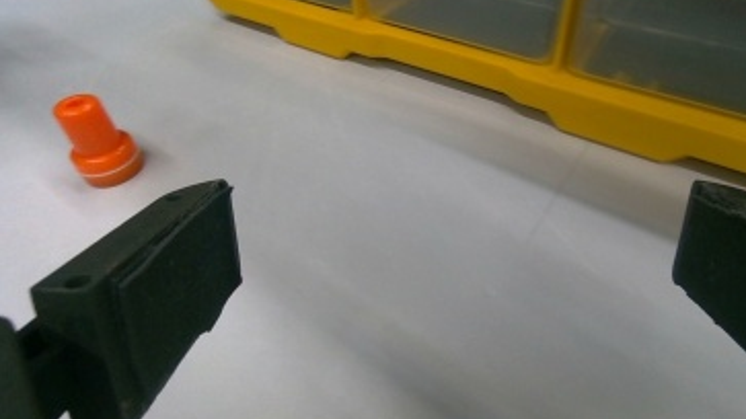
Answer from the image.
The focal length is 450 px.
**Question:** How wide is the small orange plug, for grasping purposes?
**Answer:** The small orange plug has a width of 2.4 centimetres.

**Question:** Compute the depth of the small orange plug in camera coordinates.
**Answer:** In camera coordinates, the small orange plug has a depth of 19.6 centimetres.

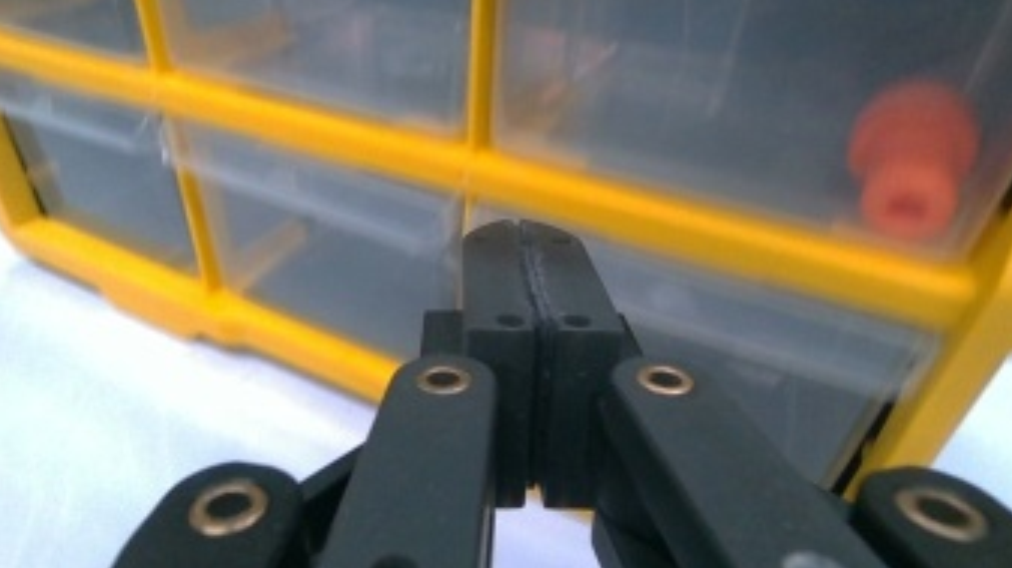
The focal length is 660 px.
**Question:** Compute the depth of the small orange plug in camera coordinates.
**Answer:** In camera coordinates, the small orange plug has a depth of 13.2 centimetres.

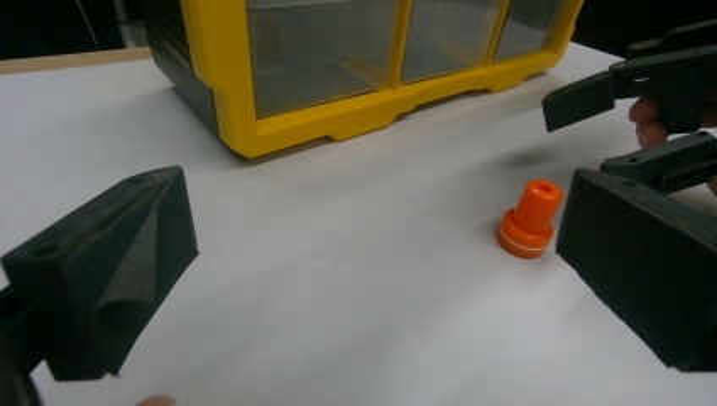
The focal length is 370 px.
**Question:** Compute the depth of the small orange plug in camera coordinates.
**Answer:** In camera coordinates, the small orange plug has a depth of 18.9 centimetres.

